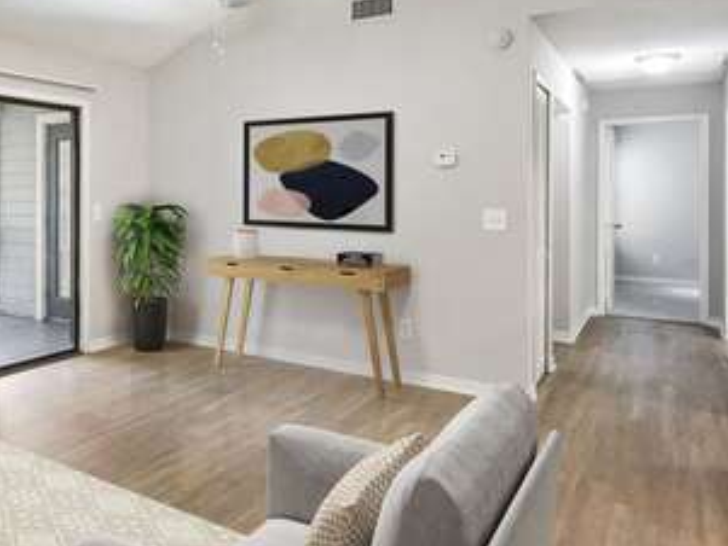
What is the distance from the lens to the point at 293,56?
5213mm

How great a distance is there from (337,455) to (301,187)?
3509 millimetres

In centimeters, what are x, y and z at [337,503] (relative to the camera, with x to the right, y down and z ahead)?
(-7, 46, 146)

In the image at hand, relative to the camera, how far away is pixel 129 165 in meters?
5.69

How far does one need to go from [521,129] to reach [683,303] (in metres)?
5.09

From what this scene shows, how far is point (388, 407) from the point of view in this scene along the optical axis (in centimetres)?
451

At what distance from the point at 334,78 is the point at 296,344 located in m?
2.06

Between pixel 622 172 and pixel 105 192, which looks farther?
pixel 622 172

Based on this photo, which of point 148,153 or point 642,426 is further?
point 148,153

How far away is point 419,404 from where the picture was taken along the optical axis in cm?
461

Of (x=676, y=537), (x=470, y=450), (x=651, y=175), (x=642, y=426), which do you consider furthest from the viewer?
(x=651, y=175)

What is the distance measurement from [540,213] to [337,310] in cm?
157

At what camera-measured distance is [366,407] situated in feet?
14.7

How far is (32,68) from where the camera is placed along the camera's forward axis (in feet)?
15.1

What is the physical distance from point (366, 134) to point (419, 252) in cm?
92

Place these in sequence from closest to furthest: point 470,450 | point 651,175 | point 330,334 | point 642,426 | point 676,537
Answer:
1. point 470,450
2. point 676,537
3. point 642,426
4. point 330,334
5. point 651,175

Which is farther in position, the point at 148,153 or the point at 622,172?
the point at 622,172

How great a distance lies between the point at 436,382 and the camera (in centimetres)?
501

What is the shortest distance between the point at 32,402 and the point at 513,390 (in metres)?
3.32

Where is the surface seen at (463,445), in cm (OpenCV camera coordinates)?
(17, 32, 142)

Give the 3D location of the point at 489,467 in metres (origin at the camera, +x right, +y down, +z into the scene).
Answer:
(0.22, 0.36, 1.43)

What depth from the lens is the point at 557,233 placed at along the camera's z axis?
6.44 meters

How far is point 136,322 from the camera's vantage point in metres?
5.53
